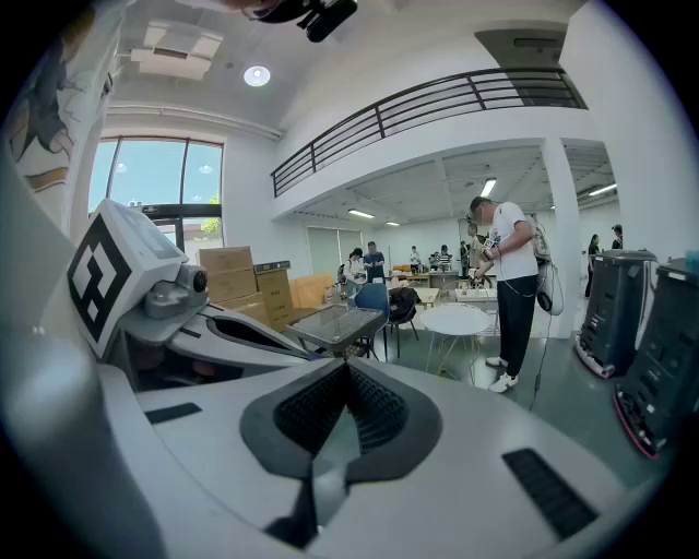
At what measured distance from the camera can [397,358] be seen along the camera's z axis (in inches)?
64.26

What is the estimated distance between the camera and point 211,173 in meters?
2.309

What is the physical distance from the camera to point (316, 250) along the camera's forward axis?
4.206 metres

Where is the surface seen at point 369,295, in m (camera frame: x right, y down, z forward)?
(0.189, 0.182, 1.637)

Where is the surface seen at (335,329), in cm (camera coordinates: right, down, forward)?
(-10.4, 35.9, 110.6)

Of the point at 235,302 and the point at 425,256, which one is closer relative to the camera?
the point at 235,302

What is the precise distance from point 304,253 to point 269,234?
97.0 centimetres

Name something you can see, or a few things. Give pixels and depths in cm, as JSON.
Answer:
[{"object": "white table", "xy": [458, 320], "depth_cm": 97.8}]

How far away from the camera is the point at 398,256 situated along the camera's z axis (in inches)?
197.93

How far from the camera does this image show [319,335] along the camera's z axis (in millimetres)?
1029

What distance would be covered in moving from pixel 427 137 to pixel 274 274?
9.332ft

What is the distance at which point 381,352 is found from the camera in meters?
1.784

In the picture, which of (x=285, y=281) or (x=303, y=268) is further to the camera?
(x=303, y=268)

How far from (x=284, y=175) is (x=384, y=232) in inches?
130.82

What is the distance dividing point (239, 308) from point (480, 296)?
3.073 m

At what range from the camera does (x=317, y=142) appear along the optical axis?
229.8 centimetres

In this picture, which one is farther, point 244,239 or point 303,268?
point 303,268

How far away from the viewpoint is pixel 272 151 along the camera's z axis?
2978 mm
